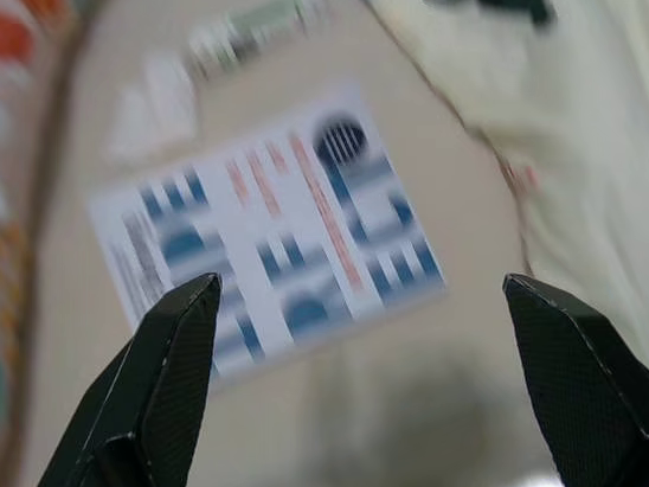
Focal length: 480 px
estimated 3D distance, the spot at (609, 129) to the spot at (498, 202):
0.080m.
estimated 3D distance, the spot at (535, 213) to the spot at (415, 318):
0.107m.
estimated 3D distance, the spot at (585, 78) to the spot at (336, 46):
0.214m.
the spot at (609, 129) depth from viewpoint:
0.285m.
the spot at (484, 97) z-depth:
0.358m.
